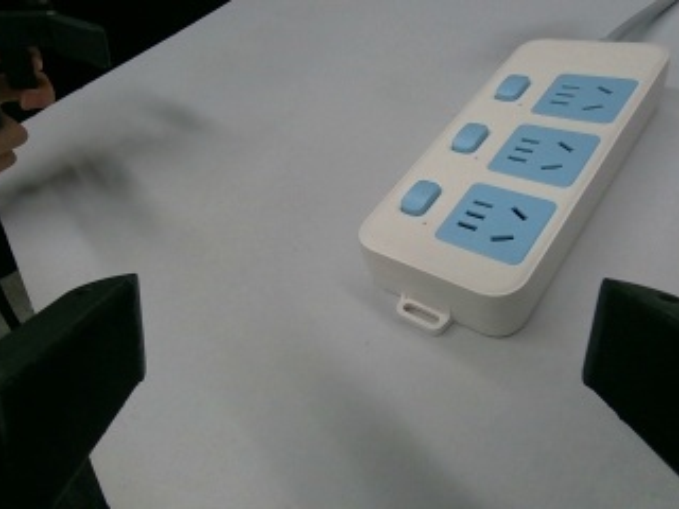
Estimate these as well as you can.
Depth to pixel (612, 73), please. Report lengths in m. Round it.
Roughly 0.22 m.
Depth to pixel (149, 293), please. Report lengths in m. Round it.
I'd estimate 0.25 m.
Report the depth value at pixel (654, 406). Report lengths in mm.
78 mm, roughly.
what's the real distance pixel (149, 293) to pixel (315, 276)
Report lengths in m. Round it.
Close to 0.10 m.
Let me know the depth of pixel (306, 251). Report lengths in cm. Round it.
Its depth is about 24 cm.
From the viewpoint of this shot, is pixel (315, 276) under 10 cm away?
No.
